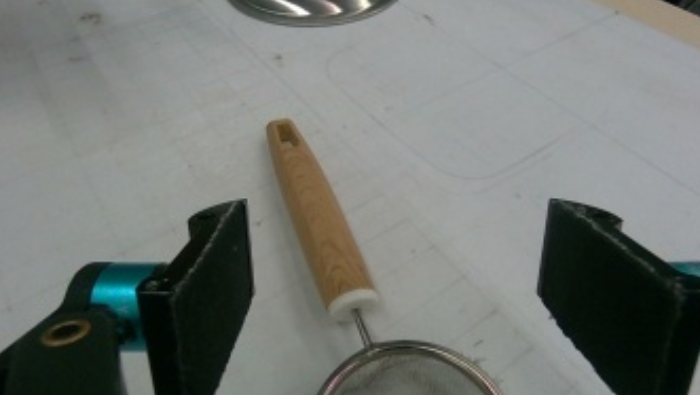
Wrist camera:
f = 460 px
Are the camera and the spot at pixel x=684, y=294 separated by more than 1 in? Return a boolean.
=> true
how far apart the spot at pixel x=350, y=186 and the spot at pixel x=684, y=294
Round it.
=> Around 7 in, point to point.
What distance is the spot at pixel x=396, y=290 from the camera at? Round it.
=> 8 in, roughly.
